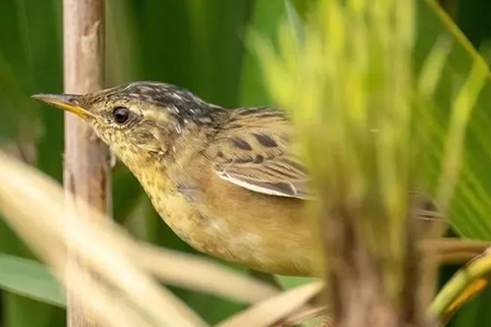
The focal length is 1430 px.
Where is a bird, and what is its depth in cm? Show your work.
Location: (209, 170)
Edges: (36, 95), (314, 245)
Size in the image = √((314 − 36)² + (245 − 95)²) = 316 px
Actual size ≈ 6.6 cm
Depth = focal length × actual size ÷ size in the image = 1430 × 6.6 ÷ 316 = 29.9 cm
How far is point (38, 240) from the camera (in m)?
0.170
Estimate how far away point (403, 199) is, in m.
0.152
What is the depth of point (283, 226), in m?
0.285
